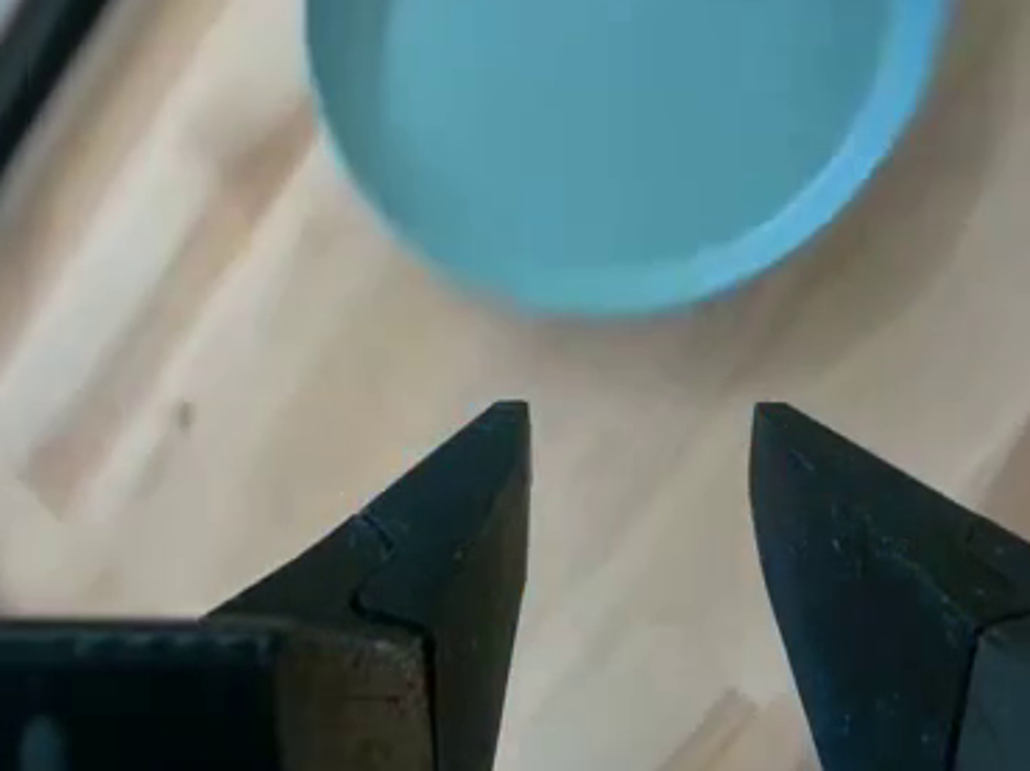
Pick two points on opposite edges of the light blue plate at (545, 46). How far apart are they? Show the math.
Real size ≈ 18.5 cm
Endpoints: (311, 46), (936, 46)
Size in the image = 936 - 311 = 625 px
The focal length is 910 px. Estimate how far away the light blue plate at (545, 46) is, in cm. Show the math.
Distance from the camera = focal length × real size / size in the image = 910 × 18.5 / 625 = 26.9 cm
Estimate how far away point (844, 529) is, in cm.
7.8
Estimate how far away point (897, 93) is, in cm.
24.4
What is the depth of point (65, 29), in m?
0.319
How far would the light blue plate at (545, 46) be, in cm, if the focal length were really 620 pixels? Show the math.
Distance from the camera = focal length × real size / size in the image = 620 × 18.5 / 625 = 18.4 cm
